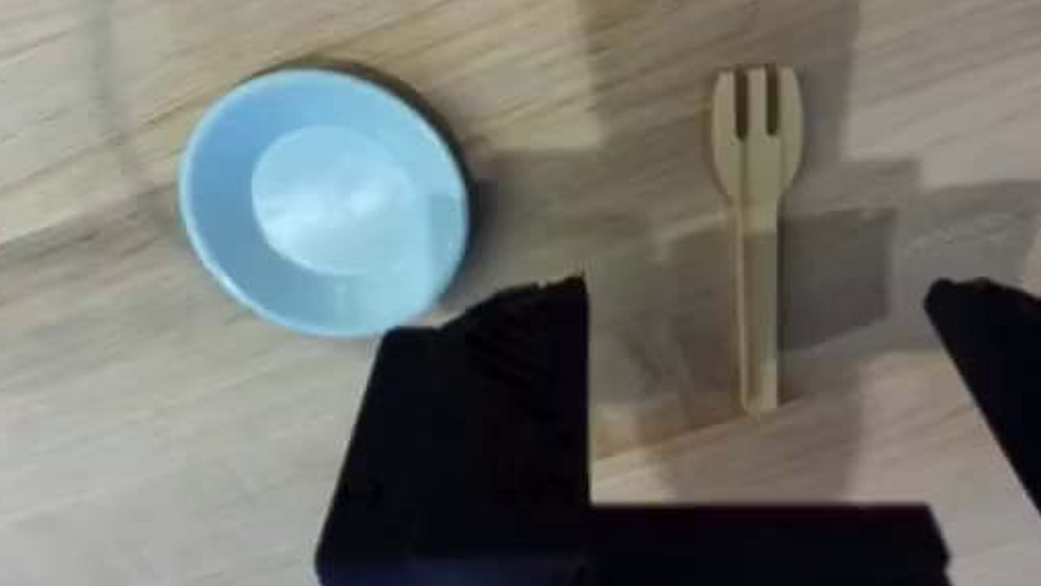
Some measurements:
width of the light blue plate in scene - 7.9 cm.
